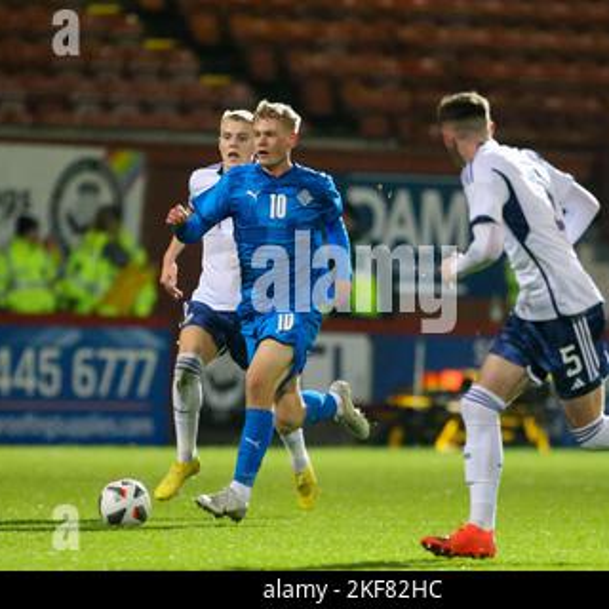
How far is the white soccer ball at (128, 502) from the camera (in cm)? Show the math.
Edges: (98, 502), (151, 502)
Physical size: about 25.5 cm
Size in pixels = 151 - 98 = 53 px
Focal length: about 2080 px
Distance = focal length * physical size / size in pixels = 2080 * 25.5 / 53 = 1000.8 cm
